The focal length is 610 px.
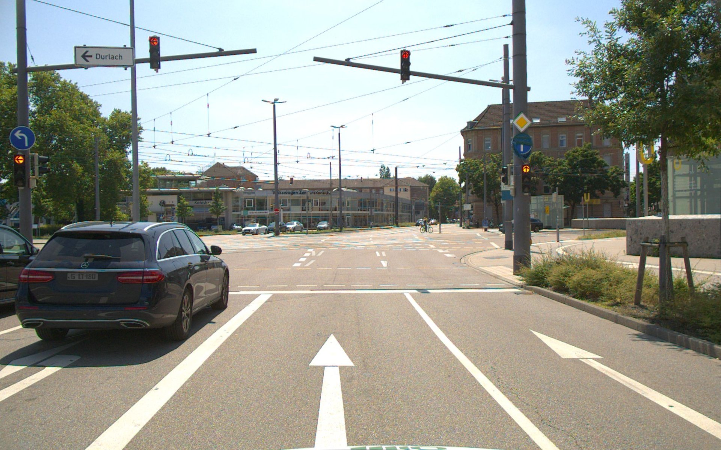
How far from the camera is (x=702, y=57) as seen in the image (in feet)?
26.4

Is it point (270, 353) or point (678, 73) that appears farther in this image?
point (678, 73)

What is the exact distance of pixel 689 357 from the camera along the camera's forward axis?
7.07 metres

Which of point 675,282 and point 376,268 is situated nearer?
point 675,282

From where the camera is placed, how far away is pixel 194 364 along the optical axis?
657 centimetres

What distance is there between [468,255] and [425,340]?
2108cm

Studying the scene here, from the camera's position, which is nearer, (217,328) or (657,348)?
(657,348)

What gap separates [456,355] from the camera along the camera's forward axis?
7168 millimetres

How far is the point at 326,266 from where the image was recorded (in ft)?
73.2

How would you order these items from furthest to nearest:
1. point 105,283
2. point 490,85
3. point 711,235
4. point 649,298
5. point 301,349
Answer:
point 711,235, point 490,85, point 649,298, point 301,349, point 105,283

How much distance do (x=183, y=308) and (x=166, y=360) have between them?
1.05 meters

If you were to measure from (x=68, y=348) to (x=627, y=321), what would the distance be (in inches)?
313

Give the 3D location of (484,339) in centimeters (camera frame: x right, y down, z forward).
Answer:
(161, 154, 826)

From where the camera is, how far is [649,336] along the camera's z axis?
8.37 meters

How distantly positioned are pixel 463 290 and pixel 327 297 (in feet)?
11.6

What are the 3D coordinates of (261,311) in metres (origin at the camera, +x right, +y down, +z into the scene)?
(-1.83, 1.50, 10.55)

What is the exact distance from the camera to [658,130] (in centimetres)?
972

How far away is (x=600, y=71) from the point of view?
35.7 feet

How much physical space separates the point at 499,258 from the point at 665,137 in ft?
50.1

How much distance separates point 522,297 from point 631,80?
5.12m

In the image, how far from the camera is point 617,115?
9.63 m

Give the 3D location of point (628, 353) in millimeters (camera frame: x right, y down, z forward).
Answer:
(3150, 1520, 7299)

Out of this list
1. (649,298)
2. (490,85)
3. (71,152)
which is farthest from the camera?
(71,152)
